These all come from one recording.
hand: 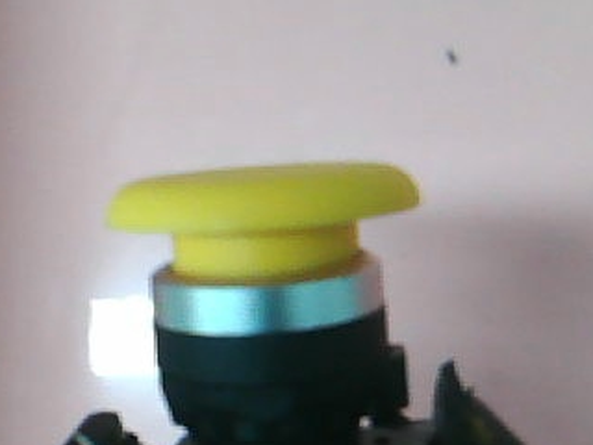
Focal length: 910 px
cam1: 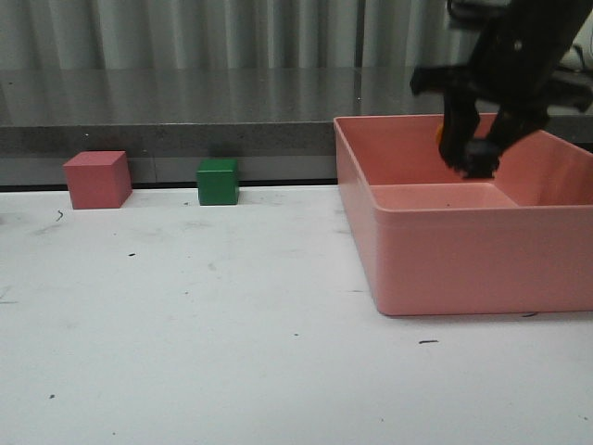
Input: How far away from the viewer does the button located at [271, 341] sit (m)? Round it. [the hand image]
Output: 0.10 metres
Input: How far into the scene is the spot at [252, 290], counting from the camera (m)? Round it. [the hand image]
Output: 0.10 metres
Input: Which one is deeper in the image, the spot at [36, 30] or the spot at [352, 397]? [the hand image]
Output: the spot at [36, 30]
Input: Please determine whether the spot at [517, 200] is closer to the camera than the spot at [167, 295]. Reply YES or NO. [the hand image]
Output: NO
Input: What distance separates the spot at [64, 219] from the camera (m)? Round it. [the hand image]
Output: 0.24 metres
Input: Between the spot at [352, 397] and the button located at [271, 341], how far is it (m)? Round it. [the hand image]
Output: 0.01 metres
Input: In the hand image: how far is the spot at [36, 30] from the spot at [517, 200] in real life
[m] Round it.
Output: 0.13 metres
